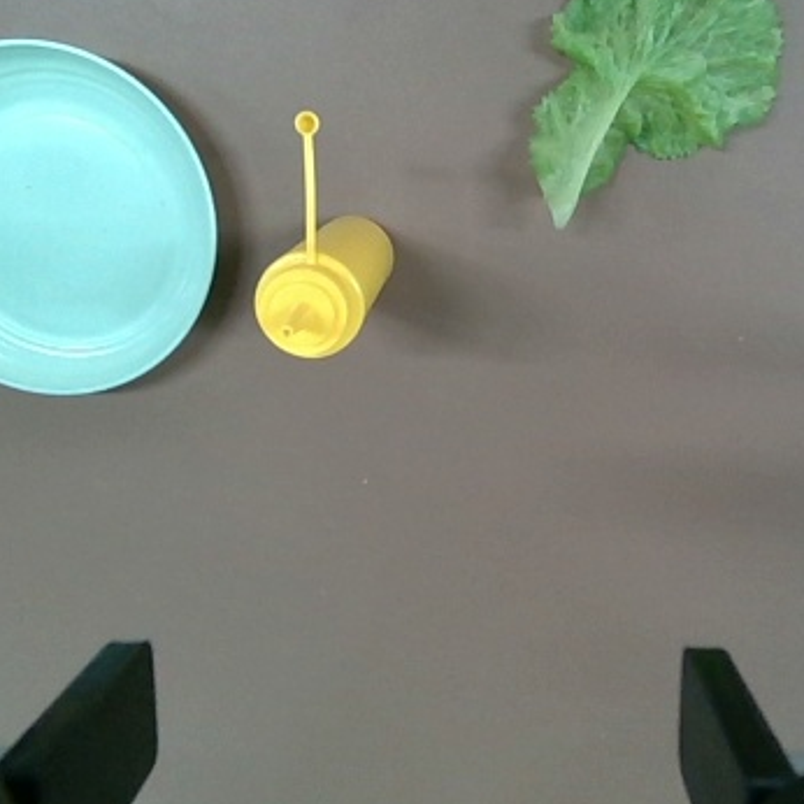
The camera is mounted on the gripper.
The approach depth from the fingertips to the yellow squeeze bottle at pixel x=317, y=291 is about 22.3 cm.
For the TCP to aim directly at the green lettuce leaf at pixel x=668, y=33, the required in-plane correction is 11.1 cm to the right and 18.5 cm up.
Relative to where the jaws point in the wrist view, the yellow squeeze bottle at pixel x=317, y=291 is 5.5 cm up.
Centering the tool tip on the yellow squeeze bottle at pixel x=317, y=291 calls for a sideways translation of 5.7 cm to the left.
In camera coordinates, the green lettuce leaf at pixel x=668, y=33 has a depth of 47.3 cm.
